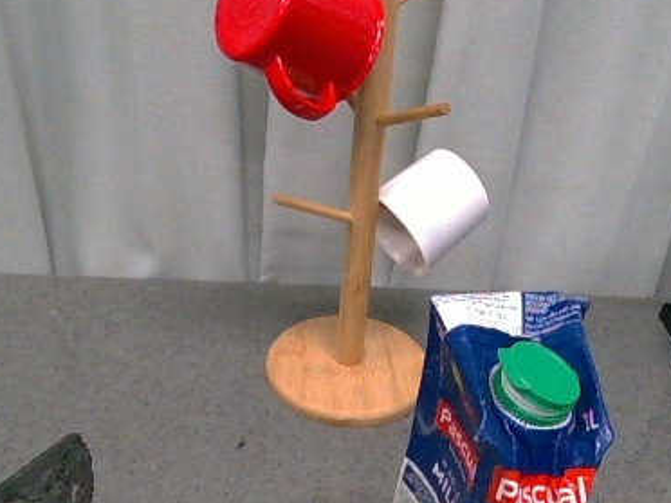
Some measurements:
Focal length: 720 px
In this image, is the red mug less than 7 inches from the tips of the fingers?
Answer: no
